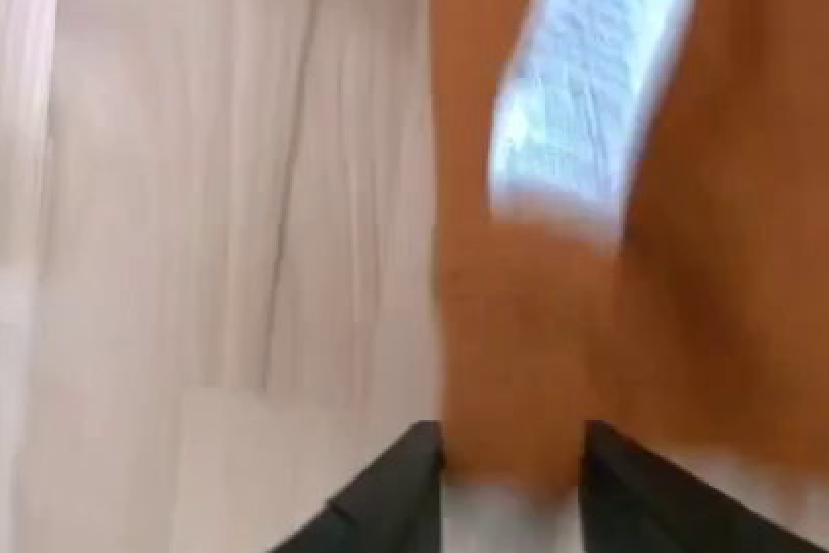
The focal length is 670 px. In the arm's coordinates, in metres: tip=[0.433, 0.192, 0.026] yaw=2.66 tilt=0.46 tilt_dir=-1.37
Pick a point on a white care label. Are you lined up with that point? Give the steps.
White care label: pixel (591, 72)
Where the gripper would land: (522, 437)
Gap right in the picture ≈ 0.011 m
Gap up in the picture ≈ 0.065 m
Picture right, in the arm's axes = (cos(yaw), sin(yaw)) = (cos(2.66), sin(2.66)) = (-0.886, 0.463)
Picture up, in the arm's axes = (-sin(yaw), cos(yaw)) = (-0.463, -0.886)
Move = gap right × picture right + gap up × picture up = 0.011 × (-0.886, 0.463) + 0.065 × (-0.463, -0.886) = (-0.040, -0.052) m
Target = tip + move = (0.433, 0.192) + (-0.040, -0.052) = (0.393, 0.140) m
Length of the move = √((-0.040)² + (-0.052)²) = 0.066 m
Lined up (within 0.02 m)? 0.066 ≥ 0.02, so no
